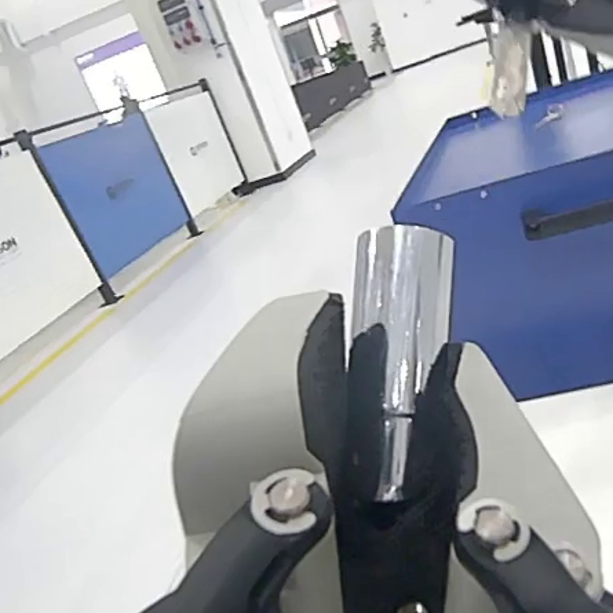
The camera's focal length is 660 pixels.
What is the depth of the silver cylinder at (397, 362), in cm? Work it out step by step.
Real size ≈ 5.1 cm
Opposite edges: (390, 502), (405, 225)
Apparent size = √((405 − 390)² + (502 − 225)²) = 277 px
Depth = focal length × real size / apparent size = 660 × 5.1 / 277 = 12.2 cm
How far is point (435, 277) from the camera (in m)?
0.124
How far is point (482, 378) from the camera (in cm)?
11.7
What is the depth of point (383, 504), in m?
0.109
